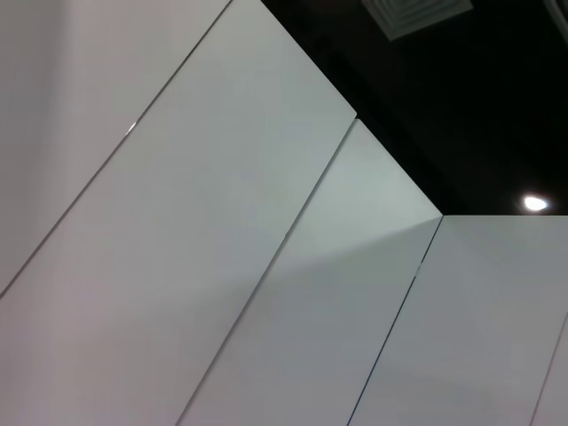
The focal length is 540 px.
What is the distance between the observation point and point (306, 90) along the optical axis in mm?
1040

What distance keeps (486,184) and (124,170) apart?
225.0cm

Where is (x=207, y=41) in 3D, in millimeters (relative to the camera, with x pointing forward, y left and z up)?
(907, 117, 292)

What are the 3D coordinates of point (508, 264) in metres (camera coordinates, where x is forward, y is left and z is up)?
(1.196, -0.507, -0.108)

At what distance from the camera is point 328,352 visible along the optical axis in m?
1.068

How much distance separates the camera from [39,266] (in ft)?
2.460

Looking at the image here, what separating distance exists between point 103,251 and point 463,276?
0.781 m

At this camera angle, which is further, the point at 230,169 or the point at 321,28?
the point at 321,28

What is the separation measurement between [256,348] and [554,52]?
1751mm

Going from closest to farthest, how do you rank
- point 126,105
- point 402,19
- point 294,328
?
point 126,105 → point 294,328 → point 402,19

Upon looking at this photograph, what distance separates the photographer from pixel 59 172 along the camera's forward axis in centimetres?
76.2

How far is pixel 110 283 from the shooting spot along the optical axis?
0.809 meters

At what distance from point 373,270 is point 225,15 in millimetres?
591

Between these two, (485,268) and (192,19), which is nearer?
(192,19)

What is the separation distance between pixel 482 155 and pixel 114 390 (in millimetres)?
2183

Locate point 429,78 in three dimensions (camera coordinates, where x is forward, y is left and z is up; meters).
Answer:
(2.312, -0.644, 0.584)

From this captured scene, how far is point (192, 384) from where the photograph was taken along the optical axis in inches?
35.22

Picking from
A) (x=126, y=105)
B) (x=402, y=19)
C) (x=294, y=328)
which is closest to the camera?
(x=126, y=105)

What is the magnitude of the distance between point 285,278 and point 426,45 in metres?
1.545

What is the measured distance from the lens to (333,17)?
2236 millimetres

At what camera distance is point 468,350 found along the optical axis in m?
1.084

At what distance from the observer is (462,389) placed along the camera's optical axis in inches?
40.70

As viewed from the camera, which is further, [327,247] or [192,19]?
[327,247]
